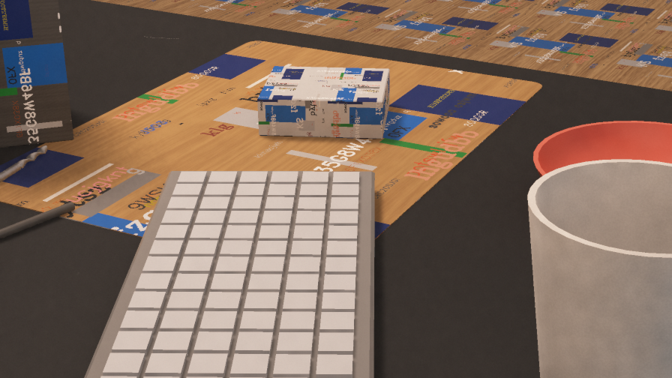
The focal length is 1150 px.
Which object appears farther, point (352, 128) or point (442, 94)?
point (442, 94)

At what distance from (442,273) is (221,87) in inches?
13.57

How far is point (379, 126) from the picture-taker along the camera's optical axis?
2.628ft

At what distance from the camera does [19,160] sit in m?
0.765

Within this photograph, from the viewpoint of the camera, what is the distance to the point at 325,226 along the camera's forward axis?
649 millimetres

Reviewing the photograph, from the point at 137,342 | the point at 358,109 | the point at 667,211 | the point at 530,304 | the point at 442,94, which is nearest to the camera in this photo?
the point at 667,211

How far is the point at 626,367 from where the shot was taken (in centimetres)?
42.9

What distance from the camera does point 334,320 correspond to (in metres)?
0.548

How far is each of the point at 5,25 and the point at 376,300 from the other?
0.337m

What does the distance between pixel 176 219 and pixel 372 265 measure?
121 millimetres

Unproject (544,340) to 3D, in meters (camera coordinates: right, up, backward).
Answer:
(0.083, -0.060, -0.457)

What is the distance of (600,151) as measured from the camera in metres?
0.742

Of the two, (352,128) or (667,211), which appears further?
(352,128)

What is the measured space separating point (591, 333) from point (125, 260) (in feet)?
0.998

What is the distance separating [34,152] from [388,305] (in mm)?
306

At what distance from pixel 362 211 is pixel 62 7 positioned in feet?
1.922

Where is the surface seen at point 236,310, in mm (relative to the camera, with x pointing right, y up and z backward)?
(-49, -59, -561)

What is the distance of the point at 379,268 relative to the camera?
2.075ft

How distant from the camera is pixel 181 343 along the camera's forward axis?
53.1 cm

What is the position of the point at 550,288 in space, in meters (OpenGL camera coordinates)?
(0.082, -0.038, -0.437)

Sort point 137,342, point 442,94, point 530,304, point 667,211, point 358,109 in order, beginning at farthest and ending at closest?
point 442,94 → point 358,109 → point 530,304 → point 137,342 → point 667,211

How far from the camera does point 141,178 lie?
0.749 m

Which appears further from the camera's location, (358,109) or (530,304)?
(358,109)
